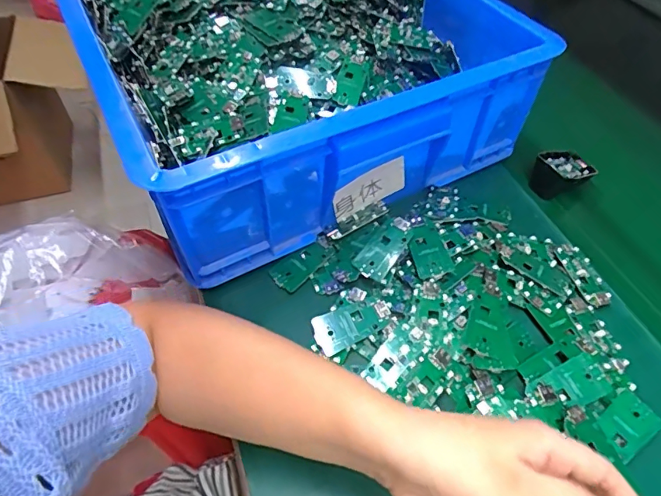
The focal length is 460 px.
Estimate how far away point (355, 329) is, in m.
0.377
